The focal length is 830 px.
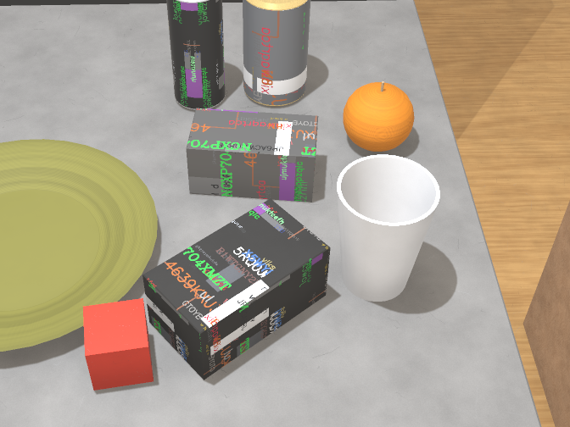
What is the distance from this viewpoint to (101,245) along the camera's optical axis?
719 millimetres

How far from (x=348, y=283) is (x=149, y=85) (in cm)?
33.9

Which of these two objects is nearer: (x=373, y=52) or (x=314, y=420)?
(x=314, y=420)

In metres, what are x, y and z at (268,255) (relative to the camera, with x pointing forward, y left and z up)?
(0.642, 0.013, -0.032)

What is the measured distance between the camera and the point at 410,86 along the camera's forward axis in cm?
89.7

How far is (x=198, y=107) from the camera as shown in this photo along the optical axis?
852 mm

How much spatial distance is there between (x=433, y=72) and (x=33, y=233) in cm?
46.0

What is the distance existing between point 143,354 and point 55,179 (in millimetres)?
243

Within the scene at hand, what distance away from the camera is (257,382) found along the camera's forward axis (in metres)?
0.632

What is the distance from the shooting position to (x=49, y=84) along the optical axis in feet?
2.907

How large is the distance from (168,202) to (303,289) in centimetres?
17.7

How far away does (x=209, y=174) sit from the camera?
0.753m

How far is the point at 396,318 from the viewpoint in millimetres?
679

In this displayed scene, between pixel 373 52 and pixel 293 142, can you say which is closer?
pixel 293 142

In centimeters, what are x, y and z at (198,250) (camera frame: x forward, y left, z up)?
(64.4, 6.7, -2.9)

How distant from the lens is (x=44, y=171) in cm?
77.5
